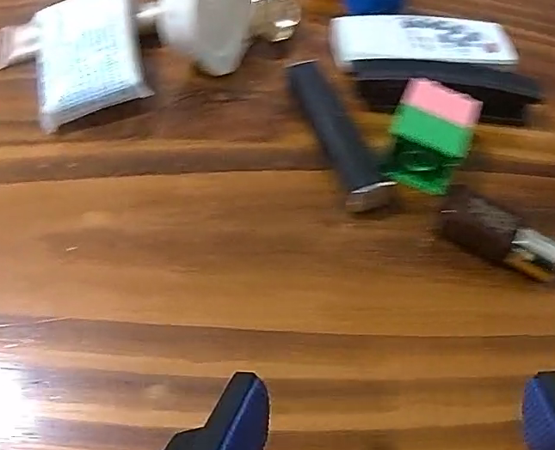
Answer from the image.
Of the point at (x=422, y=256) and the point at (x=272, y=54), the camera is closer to the point at (x=422, y=256).
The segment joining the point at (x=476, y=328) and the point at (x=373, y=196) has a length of 7.2 cm.
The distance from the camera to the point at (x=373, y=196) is 22.1 cm.
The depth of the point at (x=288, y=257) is 22.1 cm.
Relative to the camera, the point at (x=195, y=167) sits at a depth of 24.1 cm.
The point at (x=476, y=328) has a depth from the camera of 20.9 cm.
